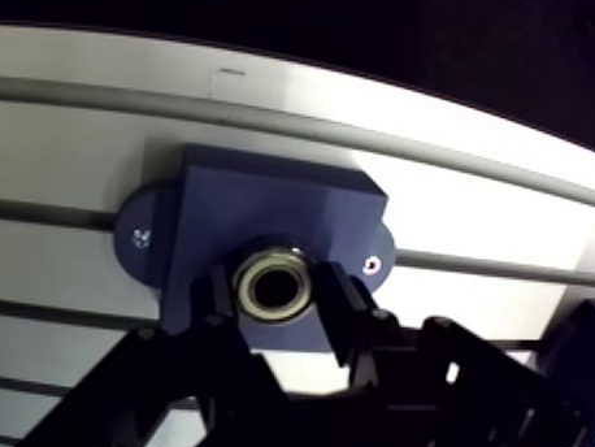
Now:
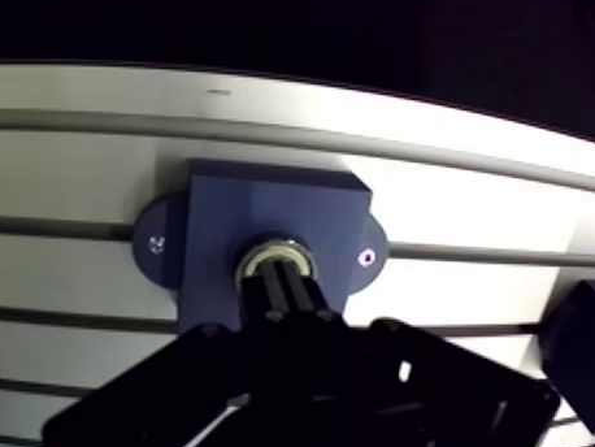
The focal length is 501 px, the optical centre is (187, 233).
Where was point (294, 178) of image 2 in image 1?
[304, 174]
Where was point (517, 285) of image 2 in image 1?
[522, 300]
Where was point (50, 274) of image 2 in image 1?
[25, 263]
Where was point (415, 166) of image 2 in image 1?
[431, 170]
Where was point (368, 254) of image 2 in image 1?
[372, 261]
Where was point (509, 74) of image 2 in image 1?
[536, 80]
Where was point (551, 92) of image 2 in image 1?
[576, 103]
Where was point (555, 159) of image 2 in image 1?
[573, 173]
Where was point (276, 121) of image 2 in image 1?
[287, 109]
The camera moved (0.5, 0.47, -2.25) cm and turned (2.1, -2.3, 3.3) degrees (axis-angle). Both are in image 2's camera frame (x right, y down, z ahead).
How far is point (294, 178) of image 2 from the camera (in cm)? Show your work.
In image 1: (304, 174)
Lens distortion: small
With the camera's turn undone = (304, 174) rotated by (-2.1, 2.3, -3.3) degrees = (322, 185)
Disparity in x = 322 − 294 = 28 px
Pixels from centre = 322 − 187 = 135 px
Depth = (focal length × move right − pixels from centre × move ahead) ÷ disparity = (501 × 0.5 − 135 × (-2.25)) ÷ 28 = (250.5 − (-303.75)) ÷ 28 = 554.25 ÷ 28 = 19.8 cm
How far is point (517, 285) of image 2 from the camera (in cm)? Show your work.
In image 1: (522, 300)
Lens distortion: too large to triangulate
Estimated depth ≈ 24.5 cm
